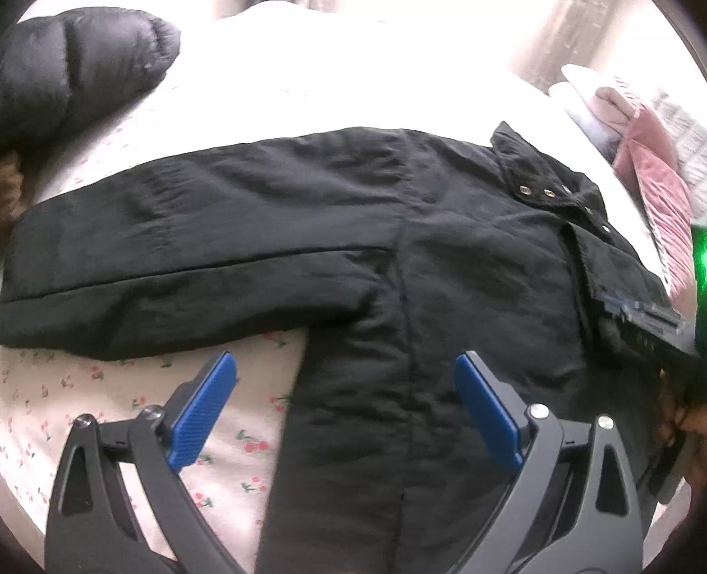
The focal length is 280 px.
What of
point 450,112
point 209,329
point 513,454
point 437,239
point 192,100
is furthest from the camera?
point 450,112

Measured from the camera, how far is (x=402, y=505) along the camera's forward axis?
11.9 centimetres

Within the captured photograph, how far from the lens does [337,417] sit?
0.140 meters

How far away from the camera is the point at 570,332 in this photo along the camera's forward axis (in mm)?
201

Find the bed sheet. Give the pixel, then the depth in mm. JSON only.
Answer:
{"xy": [130, 401], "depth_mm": 125}

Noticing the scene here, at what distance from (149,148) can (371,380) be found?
339 mm

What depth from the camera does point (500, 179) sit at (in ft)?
0.904

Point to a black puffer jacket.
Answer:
[71, 72]

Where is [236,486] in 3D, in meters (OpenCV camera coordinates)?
(-0.069, 0.120, 0.124)

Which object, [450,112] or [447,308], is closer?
[447,308]

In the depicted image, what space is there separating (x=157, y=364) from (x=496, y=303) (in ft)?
0.789

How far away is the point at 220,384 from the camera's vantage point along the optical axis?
0.094m

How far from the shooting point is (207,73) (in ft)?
1.117

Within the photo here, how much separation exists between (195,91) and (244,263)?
381mm

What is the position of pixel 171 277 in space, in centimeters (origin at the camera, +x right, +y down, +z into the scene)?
(-10.6, -0.5, 13.6)

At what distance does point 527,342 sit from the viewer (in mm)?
185

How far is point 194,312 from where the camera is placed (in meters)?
0.137

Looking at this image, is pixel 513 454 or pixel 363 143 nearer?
pixel 513 454

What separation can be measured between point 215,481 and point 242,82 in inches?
19.91
